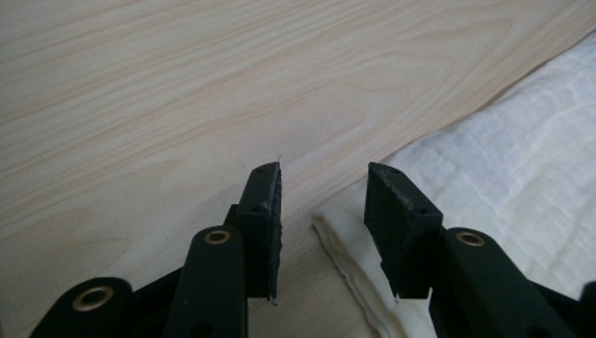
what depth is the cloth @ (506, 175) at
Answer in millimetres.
138 millimetres
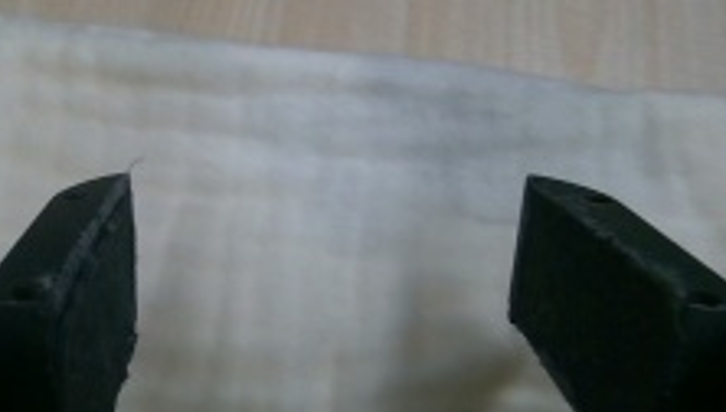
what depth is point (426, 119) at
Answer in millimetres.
154 millimetres
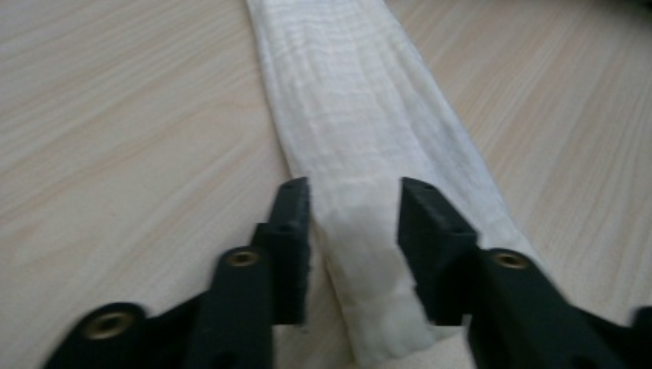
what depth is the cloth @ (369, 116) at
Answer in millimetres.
158 millimetres
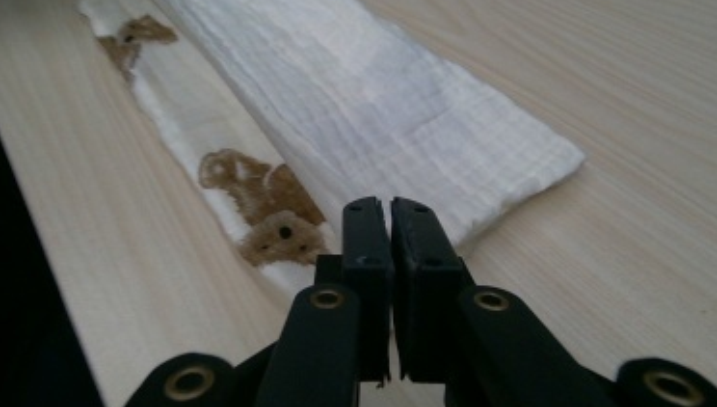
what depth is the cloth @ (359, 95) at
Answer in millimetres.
204 millimetres
